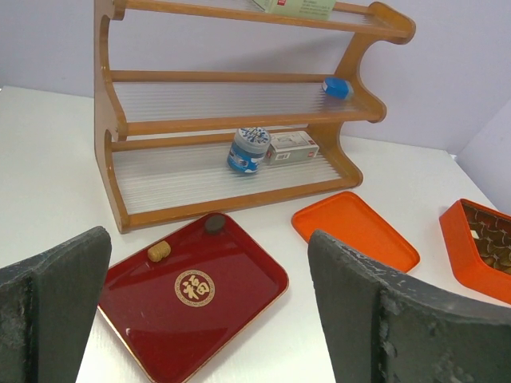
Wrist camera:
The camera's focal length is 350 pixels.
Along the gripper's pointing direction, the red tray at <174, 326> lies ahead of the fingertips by 6 centimetres.
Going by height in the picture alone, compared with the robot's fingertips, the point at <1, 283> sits lower.
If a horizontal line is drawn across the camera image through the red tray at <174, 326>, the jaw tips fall above it.
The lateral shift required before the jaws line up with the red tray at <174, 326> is 5 centimetres to the left.
